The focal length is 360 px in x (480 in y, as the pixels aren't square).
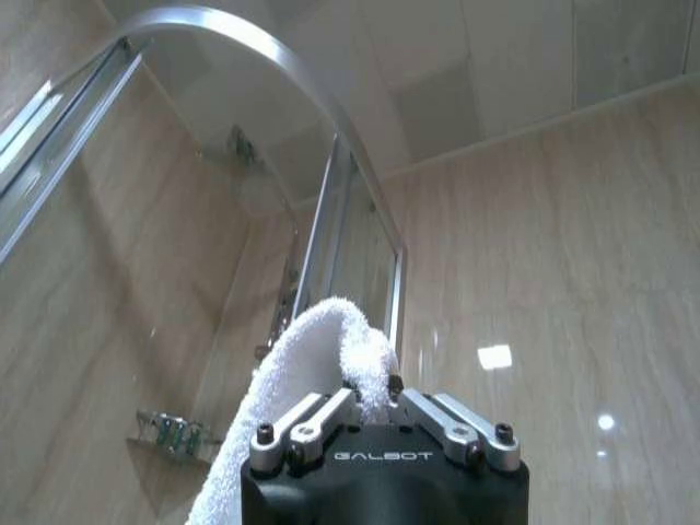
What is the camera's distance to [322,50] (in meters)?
1.24

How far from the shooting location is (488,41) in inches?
44.60

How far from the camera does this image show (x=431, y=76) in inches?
48.41

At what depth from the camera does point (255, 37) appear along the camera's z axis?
0.88 meters

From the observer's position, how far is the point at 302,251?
150.9cm

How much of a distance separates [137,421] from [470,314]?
3.760 feet

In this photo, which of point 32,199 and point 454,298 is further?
point 454,298

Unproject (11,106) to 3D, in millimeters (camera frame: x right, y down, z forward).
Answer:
(-997, -358, 1020)

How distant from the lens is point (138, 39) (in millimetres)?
929

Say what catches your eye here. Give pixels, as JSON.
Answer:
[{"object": "towel", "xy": [301, 387]}]

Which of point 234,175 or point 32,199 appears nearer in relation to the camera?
point 32,199

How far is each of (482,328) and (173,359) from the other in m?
1.13

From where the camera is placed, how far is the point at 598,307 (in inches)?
36.24

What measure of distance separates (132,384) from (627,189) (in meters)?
1.65

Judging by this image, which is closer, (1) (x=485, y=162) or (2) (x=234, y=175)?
(1) (x=485, y=162)

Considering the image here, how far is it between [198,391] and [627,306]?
147.4 centimetres

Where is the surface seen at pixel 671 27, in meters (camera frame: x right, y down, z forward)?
(0.924, -0.533, 1.031)

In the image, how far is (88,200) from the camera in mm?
1155
